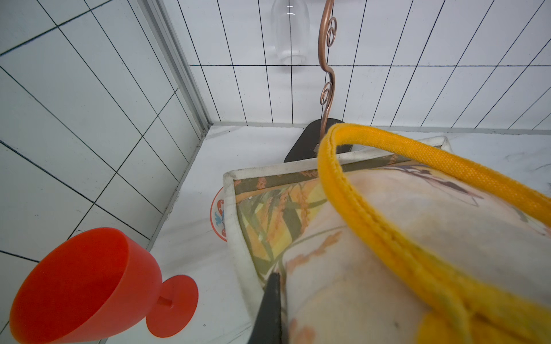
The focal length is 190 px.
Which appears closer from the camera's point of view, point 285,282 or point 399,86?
point 285,282

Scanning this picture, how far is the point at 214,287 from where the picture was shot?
0.964ft

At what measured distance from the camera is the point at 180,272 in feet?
1.013

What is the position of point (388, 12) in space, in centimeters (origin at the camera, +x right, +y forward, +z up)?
(18.0, 33.8, 26.5)

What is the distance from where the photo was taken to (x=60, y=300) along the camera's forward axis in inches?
6.95

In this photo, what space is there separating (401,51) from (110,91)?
0.520m

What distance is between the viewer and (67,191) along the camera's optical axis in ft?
0.824

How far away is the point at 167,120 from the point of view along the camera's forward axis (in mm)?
424

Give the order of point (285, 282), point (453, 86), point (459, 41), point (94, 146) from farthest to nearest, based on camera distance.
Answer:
1. point (453, 86)
2. point (459, 41)
3. point (94, 146)
4. point (285, 282)

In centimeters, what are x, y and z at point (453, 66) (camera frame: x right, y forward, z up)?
(34.3, 39.2, 20.4)

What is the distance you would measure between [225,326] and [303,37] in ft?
1.547

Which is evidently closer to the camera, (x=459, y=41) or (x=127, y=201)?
(x=127, y=201)

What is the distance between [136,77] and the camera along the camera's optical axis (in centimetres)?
34.5

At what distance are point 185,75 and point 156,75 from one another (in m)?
0.060

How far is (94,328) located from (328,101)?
0.383 metres

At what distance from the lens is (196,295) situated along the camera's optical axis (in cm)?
28.7

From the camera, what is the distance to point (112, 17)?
300mm
